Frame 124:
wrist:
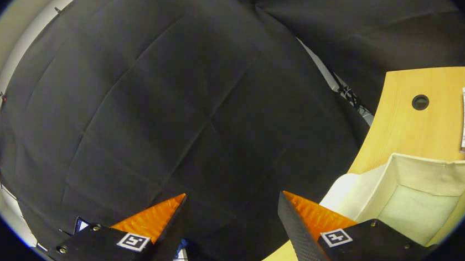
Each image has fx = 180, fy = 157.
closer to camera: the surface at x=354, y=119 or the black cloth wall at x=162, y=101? It looks like the black cloth wall at x=162, y=101 is nearer.
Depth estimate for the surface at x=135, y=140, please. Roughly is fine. The camera is 605 millimetres from the surface at x=135, y=140.
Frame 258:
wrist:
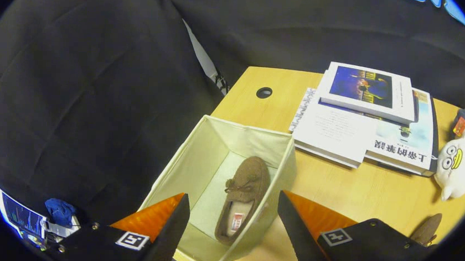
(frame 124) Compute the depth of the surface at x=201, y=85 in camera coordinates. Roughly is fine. I'd estimate 648 millimetres.
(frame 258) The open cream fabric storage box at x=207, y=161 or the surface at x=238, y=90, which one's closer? The open cream fabric storage box at x=207, y=161 is nearer the lens.
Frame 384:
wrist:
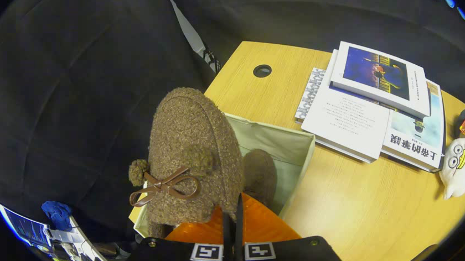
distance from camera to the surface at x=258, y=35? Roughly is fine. I'd estimate 618 millimetres.
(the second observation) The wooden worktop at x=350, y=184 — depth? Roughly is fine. The camera is 323 millimetres from the wooden worktop at x=350, y=184.
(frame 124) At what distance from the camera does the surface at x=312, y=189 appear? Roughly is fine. Approximately 833 millimetres.
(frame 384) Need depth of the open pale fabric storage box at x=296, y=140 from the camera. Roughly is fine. I'd estimate 244 millimetres.
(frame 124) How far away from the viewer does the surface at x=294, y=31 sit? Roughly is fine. Roughly 687 millimetres.
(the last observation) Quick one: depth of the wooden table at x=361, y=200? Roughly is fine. The wooden table at x=361, y=200 sits about 278 millimetres away.
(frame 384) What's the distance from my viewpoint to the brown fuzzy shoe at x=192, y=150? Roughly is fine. It's 119 millimetres away.
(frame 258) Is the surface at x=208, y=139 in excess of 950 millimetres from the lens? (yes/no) No.
